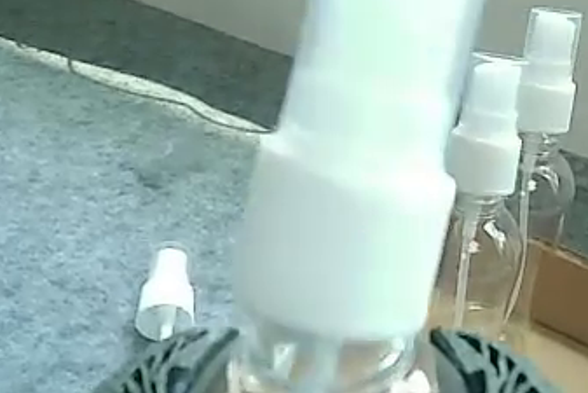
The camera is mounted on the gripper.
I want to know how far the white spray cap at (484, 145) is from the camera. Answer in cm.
23.4 cm.
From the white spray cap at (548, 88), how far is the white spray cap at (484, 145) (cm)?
4.9 cm.
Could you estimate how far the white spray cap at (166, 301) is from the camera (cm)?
31.0 cm.
